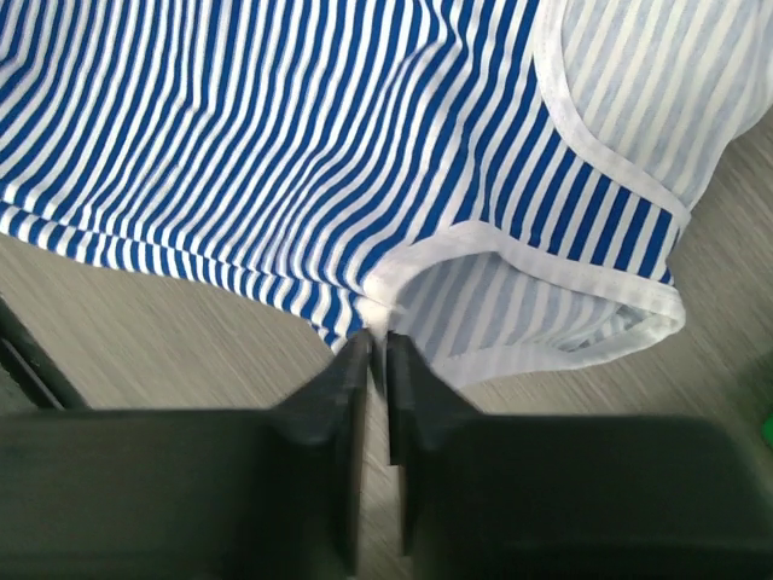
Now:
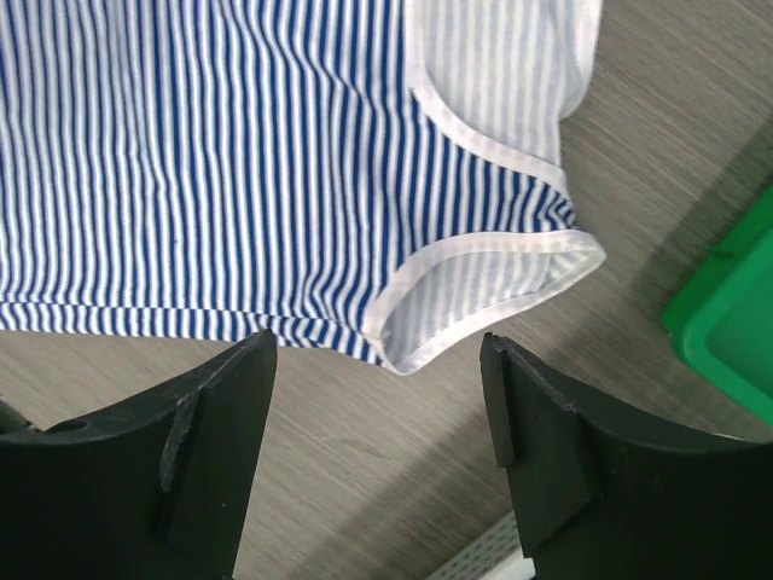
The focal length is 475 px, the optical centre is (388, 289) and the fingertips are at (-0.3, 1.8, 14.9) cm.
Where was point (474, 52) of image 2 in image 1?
[631, 26]
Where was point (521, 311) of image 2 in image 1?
[572, 366]
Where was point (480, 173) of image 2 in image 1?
[589, 184]
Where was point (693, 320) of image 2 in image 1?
out of view
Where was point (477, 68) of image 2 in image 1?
[629, 48]
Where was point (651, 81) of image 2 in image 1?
out of view
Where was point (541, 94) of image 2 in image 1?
[709, 110]
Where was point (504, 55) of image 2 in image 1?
[671, 42]
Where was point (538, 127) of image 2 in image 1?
[689, 152]
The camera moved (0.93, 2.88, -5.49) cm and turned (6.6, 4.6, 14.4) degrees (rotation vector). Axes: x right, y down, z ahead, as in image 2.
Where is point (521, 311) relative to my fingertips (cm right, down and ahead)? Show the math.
Match in image 1: (572, 366)
Lens distortion: small
With the camera's turn undone = (572, 366) rotated by (-6.6, -4.6, -14.4) degrees = (553, 376)
Shift in y = 376 - 311 = 65 px
Pixels from centre = 376 - 289 = 87 px
Depth = (focal length * move down - pixels from centre * move ahead) / shift = (475 * 2.88 - 87 * (-5.49)) / 65 = (1368 - (-477.63)) / 65 = 1845.63 / 65 = 28.4 cm
Right of the camera = (x - centre x) * depth / focal length = (521 - 388) * 28.4 / 475 = 8.0 cm
Down from the camera = (y - centre y) * depth / focal length = (311 - 289) * 28.4 / 475 = 1.3 cm
From the fingertips = (right, down, depth) - fingertips = (8.0, 1.3, 28.4) - (-0.3, 1.8, 14.9) = (8.3, -0.5, 13.5) cm
If I closed now, would that point be between the fingertips? no
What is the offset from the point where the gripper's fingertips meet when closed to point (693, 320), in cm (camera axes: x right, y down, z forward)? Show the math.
Match in image 1: out of view, so can't triangulate
Depth by eye: about 23.5 cm
Right of the camera: about 15.3 cm
Down from the camera: about 1.6 cm
From the fingertips = (right, down, depth) - fingertips = (15.3, 1.6, 23.5) - (-0.3, 1.8, 14.9) = (15.6, -0.2, 8.6) cm
If I closed now, would that point be between the fingertips? no
